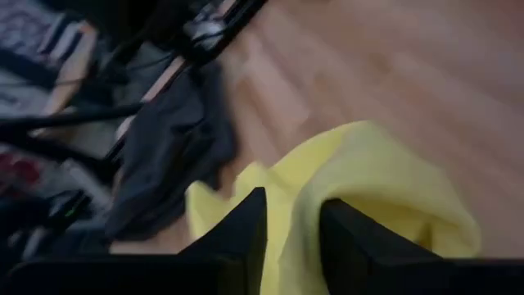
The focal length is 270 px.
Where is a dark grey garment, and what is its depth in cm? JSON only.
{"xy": [181, 142], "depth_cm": 37.1}
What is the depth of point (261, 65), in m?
0.446
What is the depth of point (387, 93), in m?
0.276
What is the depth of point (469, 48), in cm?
24.1
